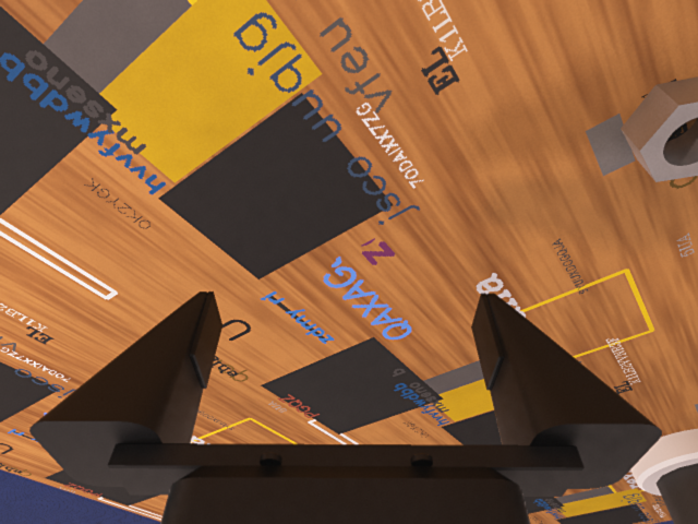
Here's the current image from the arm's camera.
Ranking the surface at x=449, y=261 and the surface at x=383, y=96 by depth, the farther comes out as the surface at x=449, y=261.
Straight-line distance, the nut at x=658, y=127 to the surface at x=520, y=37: 5.9 centimeters.
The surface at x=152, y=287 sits 24.7 centimeters from the camera.
